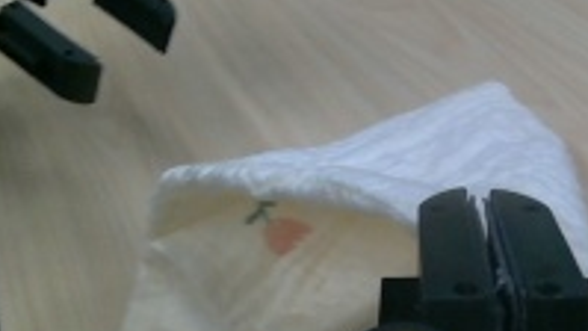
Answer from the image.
**Question:** Looking from the camera, how much further away is the spot at pixel (x=163, y=87) than the spot at pixel (x=294, y=305)? Answer in a sentence.
**Answer:** Depth difference is 18.8cm.

**Question:** Which is the more faraway one, the spot at pixel (x=90, y=231) or the spot at pixel (x=187, y=13)? Answer in a sentence.
**Answer:** The spot at pixel (x=187, y=13), it's more distant.

**Question:** From the camera, how far is the spot at pixel (x=462, y=314)? Tell me briefly.
**Answer:** Maybe 7.4cm.

**Question:** Tell me the distance between the spot at pixel (x=294, y=305) and the spot at pixel (x=163, y=87). Tell me briefly.
**Answer:** Close to 21.8cm.

**Question:** I'm wondering how far the spot at pixel (x=462, y=314) is from the spot at pixel (x=237, y=302). Tell me briefly.
**Answer:** Estimated: 15.2cm.

**Question:** How much farther from the camera is the spot at pixel (x=237, y=87) than the spot at pixel (x=237, y=302)? Tell me briefly.
**Answer:** 14.9cm farther.

